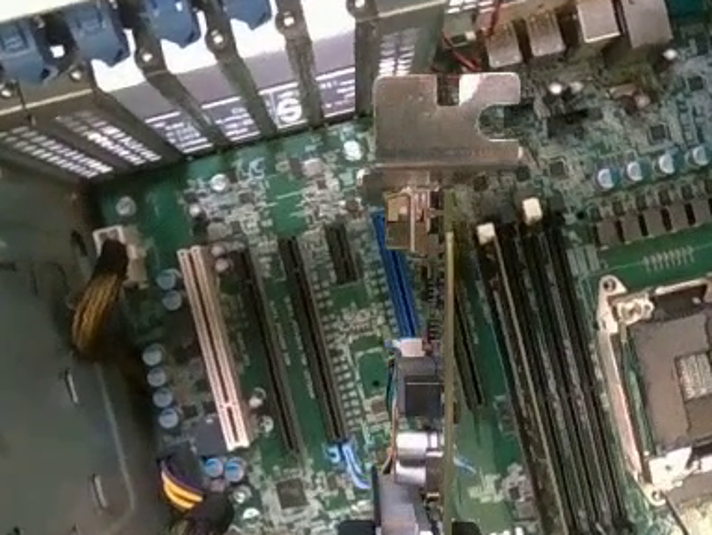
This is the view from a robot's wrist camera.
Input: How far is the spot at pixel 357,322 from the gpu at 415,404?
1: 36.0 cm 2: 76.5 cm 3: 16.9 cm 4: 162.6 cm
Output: 3
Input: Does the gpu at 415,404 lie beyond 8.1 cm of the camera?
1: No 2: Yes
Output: 2
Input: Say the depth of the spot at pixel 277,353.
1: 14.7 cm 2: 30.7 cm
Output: 2
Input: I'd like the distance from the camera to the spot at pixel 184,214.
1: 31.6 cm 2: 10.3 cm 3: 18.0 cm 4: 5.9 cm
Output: 1
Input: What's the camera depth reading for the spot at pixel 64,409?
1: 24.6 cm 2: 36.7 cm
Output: 1
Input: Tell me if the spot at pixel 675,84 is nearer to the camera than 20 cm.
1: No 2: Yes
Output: 1
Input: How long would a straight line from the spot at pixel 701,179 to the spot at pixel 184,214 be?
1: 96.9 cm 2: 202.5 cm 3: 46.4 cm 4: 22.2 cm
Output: 4
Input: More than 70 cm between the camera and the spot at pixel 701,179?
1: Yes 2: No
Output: 2
